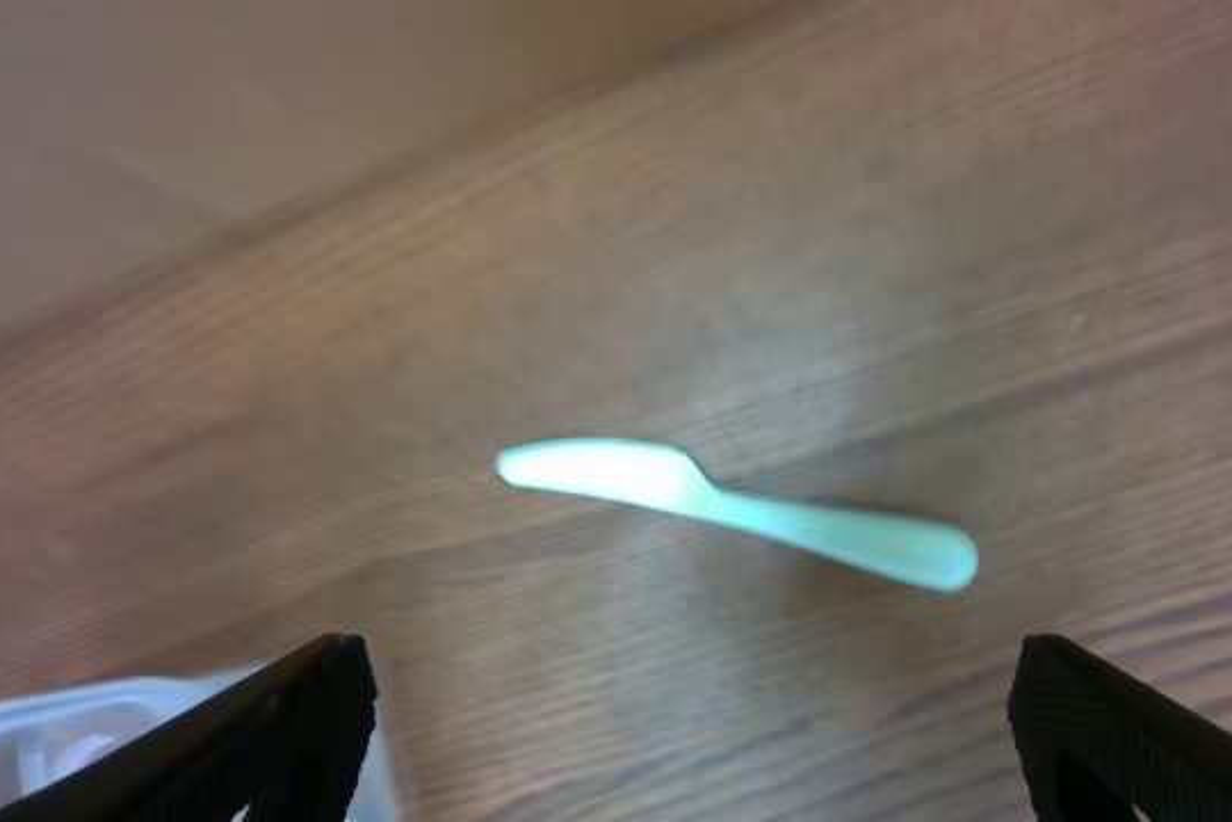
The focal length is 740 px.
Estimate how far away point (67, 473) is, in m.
0.33
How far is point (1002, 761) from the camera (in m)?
0.25
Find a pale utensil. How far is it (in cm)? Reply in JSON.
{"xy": [906, 549], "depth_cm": 26.3}
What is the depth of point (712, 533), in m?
0.28
